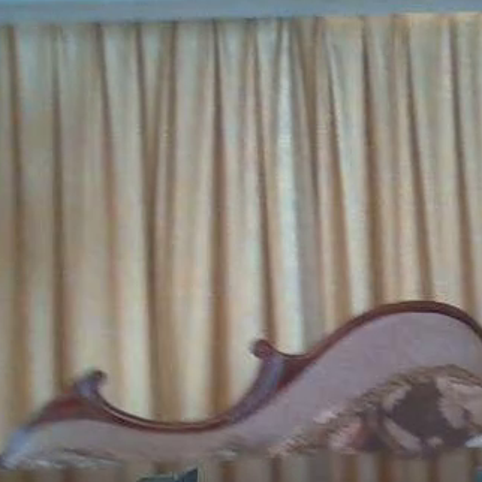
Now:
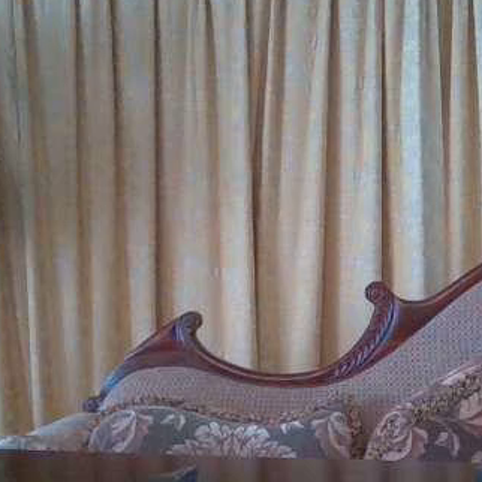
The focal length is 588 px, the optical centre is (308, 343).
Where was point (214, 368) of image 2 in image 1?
[118, 420]
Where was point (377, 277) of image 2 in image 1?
[262, 335]
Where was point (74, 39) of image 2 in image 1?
out of view
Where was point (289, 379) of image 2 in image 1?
[188, 426]
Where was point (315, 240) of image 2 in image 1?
[206, 303]
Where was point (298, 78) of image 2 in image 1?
[188, 163]
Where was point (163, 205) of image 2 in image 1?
[64, 273]
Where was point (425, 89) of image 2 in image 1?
[298, 175]
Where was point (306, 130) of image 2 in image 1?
[196, 207]
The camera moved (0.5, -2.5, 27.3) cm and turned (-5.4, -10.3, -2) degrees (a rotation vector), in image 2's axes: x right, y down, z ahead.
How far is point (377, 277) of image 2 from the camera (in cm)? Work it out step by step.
In image 1: (262, 335)
Lens distortion: small
Corrected for the turn = (262, 335) rotated by (5.4, 10.3, 2) degrees = (369, 279)
Disparity in x = 369 − 377 = -8 px, too small to triangulate
Depth ≈ 213.2 cm
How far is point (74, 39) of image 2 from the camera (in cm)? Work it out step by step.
In image 1: out of view, so can't triangulate
Depth ≈ 223.0 cm
